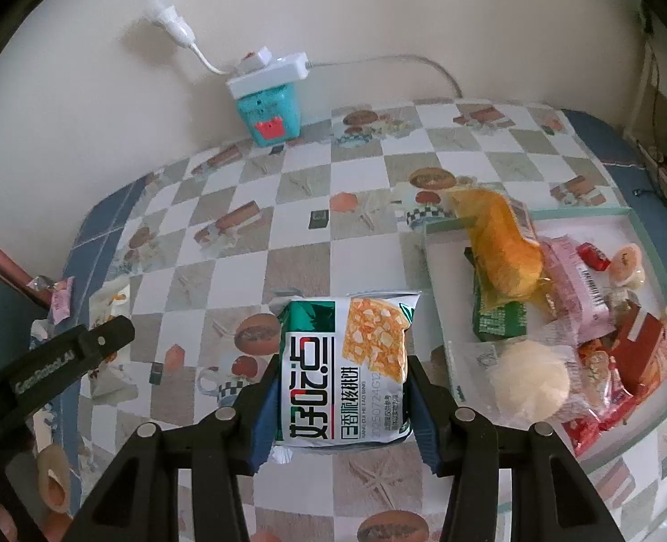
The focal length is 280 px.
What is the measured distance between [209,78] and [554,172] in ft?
1.689

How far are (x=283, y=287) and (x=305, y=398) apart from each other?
16.9cm

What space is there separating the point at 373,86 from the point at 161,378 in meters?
0.487

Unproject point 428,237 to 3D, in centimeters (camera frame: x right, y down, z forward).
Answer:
(8.1, -2.9, 22.5)

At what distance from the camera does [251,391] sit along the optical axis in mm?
84

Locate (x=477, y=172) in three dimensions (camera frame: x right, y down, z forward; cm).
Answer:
(16.5, -11.6, 27.4)

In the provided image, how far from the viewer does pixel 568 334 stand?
144 mm

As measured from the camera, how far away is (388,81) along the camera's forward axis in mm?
356

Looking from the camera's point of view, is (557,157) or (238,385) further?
(557,157)

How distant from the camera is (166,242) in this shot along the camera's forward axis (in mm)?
331

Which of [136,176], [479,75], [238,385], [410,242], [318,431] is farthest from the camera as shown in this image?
[136,176]

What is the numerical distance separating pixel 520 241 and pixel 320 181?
0.229 metres

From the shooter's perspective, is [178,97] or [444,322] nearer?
[444,322]

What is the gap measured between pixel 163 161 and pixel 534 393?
2.101 ft

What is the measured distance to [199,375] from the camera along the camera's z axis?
224 millimetres

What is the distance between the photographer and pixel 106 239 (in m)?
0.397

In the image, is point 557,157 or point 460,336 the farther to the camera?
point 557,157

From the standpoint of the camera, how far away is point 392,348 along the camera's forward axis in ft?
0.313

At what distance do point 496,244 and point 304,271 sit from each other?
0.166m

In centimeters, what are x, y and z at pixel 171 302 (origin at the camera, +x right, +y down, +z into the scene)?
(-18.5, 3.3, 27.6)

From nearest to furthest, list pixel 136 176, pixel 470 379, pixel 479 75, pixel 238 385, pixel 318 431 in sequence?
pixel 318 431, pixel 470 379, pixel 238 385, pixel 479 75, pixel 136 176

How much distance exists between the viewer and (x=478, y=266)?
0.629 feet

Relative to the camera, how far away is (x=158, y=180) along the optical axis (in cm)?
43.1
